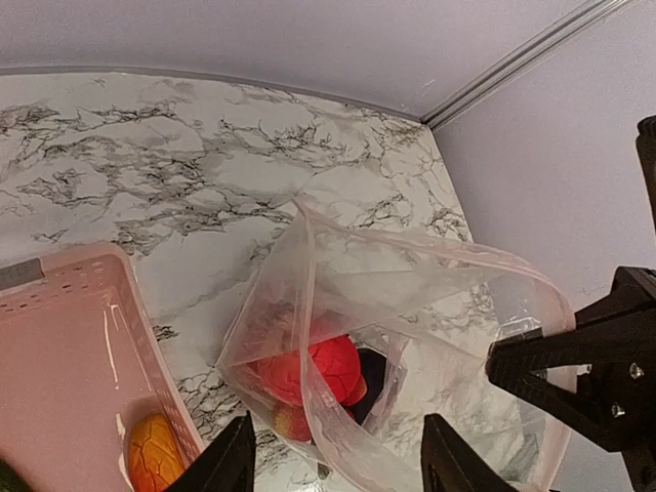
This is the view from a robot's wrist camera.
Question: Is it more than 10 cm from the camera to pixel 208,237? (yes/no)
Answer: Yes

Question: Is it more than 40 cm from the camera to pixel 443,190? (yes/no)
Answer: Yes

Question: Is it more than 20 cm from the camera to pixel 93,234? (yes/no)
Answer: Yes

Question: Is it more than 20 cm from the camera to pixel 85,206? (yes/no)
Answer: Yes

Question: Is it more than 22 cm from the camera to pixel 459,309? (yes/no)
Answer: Yes

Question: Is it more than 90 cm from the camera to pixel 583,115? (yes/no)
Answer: No

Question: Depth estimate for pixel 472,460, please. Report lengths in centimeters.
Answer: 6.4 cm

